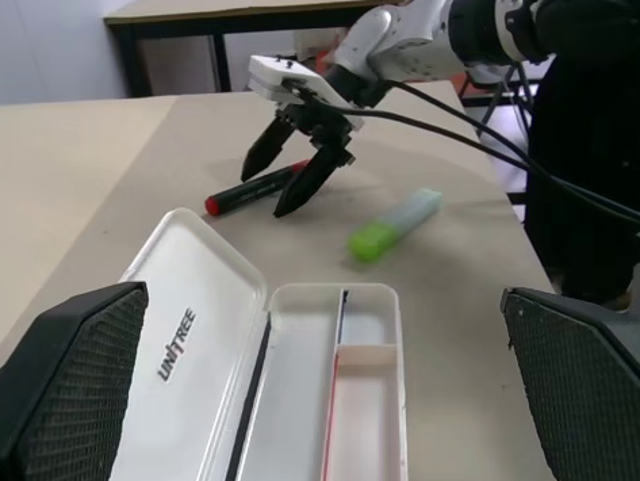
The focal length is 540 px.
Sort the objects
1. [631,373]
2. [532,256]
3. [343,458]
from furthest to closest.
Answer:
[532,256]
[343,458]
[631,373]

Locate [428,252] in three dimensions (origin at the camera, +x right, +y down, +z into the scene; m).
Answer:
(0.077, 0.009, 0.388)

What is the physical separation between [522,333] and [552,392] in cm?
1.3

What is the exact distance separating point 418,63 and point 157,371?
0.306 meters

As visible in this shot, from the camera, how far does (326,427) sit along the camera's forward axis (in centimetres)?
26.2

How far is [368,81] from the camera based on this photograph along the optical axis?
0.455m

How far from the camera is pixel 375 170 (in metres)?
0.507

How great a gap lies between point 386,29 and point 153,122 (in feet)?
1.203

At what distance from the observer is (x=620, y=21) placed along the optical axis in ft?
0.982

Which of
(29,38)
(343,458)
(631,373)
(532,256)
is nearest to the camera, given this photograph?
(631,373)

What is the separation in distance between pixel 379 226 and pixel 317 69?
162mm

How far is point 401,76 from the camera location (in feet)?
1.462

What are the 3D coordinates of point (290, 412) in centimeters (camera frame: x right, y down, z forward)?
(-1.6, 9.0, 27.4)

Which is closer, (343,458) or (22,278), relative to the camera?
(343,458)

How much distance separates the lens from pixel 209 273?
31.0 cm

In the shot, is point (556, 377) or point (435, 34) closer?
point (556, 377)

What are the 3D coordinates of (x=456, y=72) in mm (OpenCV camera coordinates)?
(103, -127, 414)

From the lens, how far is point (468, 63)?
398mm

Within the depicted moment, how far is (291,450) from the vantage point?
25.4 cm

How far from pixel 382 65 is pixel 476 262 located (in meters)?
0.180

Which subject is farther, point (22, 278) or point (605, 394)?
point (22, 278)

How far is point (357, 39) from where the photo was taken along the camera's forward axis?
0.451 metres

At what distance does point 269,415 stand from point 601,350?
0.225 metres
